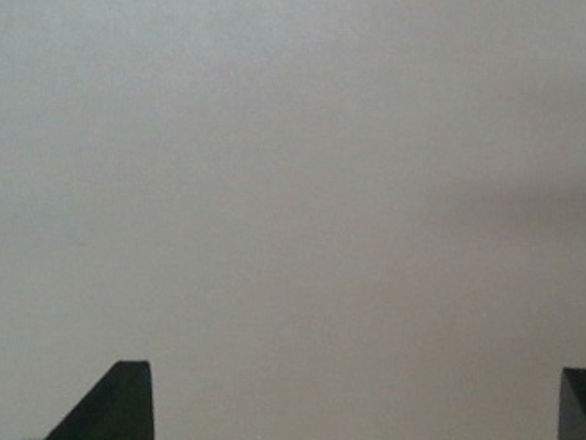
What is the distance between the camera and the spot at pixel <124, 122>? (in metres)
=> 0.597
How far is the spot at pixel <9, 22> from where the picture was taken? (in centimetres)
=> 59.3
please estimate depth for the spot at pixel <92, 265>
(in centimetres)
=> 63.5
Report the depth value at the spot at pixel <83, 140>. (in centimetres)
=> 60.7
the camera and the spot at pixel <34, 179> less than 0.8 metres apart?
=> Yes
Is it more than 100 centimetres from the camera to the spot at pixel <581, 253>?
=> No
